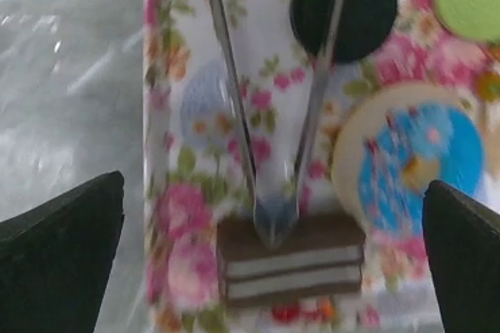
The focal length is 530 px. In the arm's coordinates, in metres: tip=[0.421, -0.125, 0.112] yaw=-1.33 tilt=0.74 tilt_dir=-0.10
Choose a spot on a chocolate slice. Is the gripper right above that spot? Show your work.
Chocolate slice: pixel (318, 260)
Going straight down, the gripper lands at: (222, 128)
Gap right in the picture ≈ 0.038 m
Gap up in the picture ≈ -0.057 m
Picture right, in the arm's axes = (cos(yaw), sin(yaw)) = (cos(-1.33), sin(-1.33)) = (0.238, -0.971)
Picture up, in the arm's axes = (-sin(yaw), cos(yaw)) = (0.971, 0.238)
Move = gap right * picture right + gap up * picture up = 0.038 * (0.238, -0.971) + (-0.057) * (0.971, 0.238) = (-0.046, -0.050) m
New position = tip + move = (0.421, -0.125) + (-0.046, -0.050) = (0.375, -0.175) m
Length of the move = sqrt((-0.046)^2 + (-0.050)^2) = 0.068 m
Lined up (within 0.02 m)? 0.068 >= 0.02, so no
